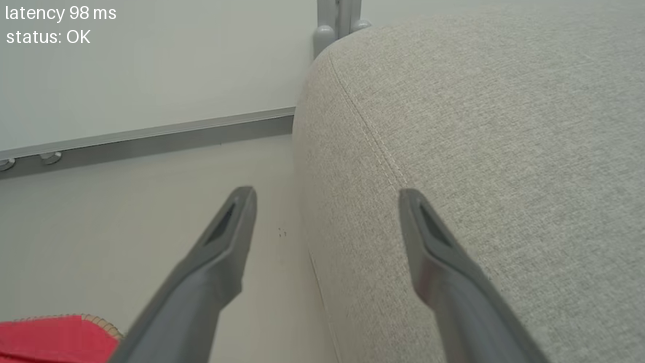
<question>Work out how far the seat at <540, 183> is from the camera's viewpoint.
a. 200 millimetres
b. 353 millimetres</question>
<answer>a</answer>
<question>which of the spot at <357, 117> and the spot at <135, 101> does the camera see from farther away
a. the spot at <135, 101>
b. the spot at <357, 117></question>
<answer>a</answer>
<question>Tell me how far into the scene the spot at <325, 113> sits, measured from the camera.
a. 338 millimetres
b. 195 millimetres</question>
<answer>a</answer>
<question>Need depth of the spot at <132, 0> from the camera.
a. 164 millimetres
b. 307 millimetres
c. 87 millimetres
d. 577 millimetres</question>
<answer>d</answer>
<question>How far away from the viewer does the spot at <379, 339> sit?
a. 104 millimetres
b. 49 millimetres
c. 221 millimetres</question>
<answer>c</answer>
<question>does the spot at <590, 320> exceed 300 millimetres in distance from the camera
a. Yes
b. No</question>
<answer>b</answer>
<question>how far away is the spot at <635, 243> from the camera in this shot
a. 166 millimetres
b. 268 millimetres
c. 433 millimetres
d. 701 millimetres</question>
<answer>a</answer>
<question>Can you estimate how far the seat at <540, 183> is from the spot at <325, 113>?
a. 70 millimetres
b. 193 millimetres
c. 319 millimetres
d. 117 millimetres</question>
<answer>b</answer>
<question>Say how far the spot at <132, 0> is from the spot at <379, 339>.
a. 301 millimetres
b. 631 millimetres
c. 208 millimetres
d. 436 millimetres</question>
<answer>b</answer>
